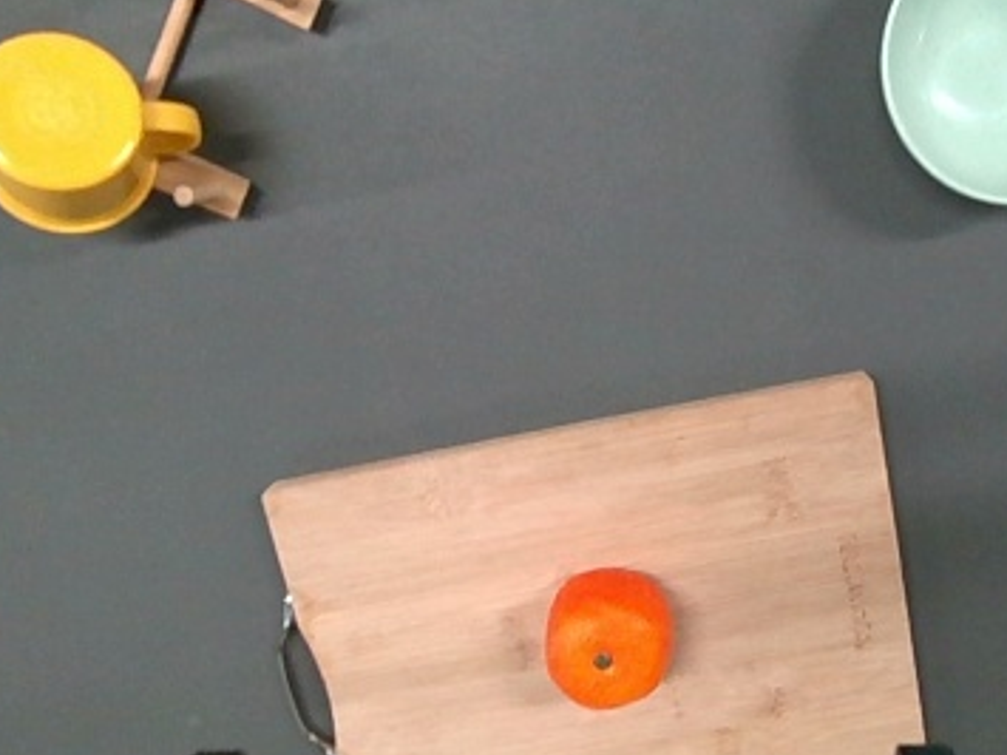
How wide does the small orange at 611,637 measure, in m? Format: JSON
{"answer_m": 0.066}
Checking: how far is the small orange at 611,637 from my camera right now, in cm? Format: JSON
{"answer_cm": 54.8}
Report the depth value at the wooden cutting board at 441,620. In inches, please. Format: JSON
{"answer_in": 23.7}
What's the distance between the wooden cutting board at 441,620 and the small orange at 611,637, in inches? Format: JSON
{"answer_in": 4.3}
